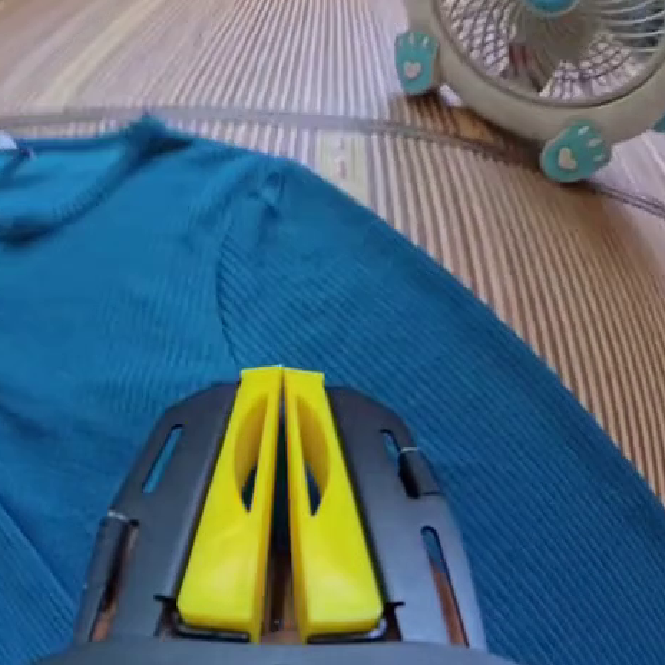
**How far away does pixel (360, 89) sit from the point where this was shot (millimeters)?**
427

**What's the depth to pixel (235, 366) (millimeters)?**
234

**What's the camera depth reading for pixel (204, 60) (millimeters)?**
431

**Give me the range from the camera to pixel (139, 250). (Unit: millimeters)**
272

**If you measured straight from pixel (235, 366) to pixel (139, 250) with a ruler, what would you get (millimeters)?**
123

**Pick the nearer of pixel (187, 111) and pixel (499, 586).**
pixel (499, 586)

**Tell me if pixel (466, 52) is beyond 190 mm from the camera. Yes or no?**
Yes

